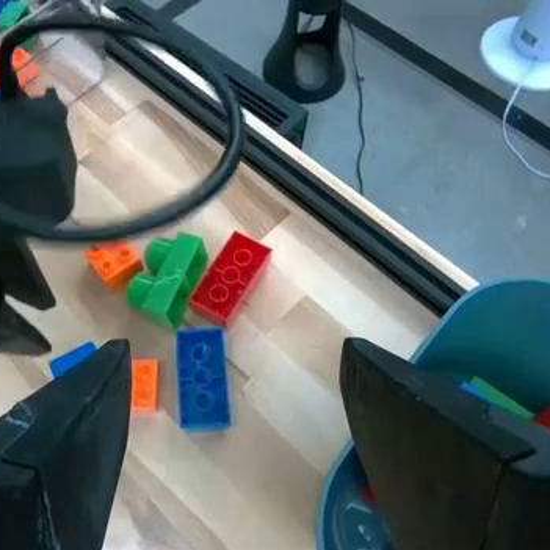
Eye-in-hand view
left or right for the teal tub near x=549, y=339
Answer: right
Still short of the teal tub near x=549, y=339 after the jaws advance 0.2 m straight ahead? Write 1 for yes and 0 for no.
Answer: 0
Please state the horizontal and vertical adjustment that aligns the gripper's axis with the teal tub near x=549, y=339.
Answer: 0.175 m right, 0.069 m down
